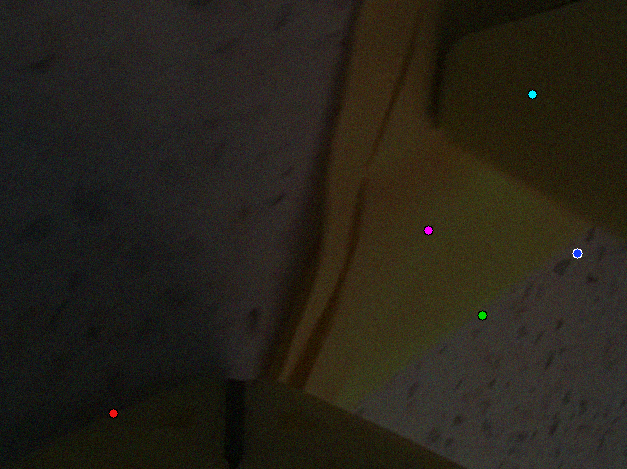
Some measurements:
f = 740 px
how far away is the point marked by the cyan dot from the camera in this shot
0.094 m.
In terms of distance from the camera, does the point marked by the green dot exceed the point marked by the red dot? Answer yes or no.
Yes.
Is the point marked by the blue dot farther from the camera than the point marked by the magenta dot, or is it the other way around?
The point marked by the blue dot.
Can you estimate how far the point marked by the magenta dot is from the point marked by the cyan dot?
0.027 m.
